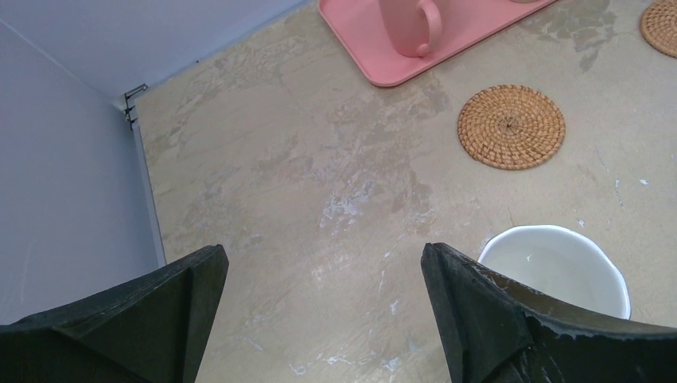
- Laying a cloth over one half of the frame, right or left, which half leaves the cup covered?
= right
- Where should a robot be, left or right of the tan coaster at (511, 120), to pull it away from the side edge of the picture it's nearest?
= left
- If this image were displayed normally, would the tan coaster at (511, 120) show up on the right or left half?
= right
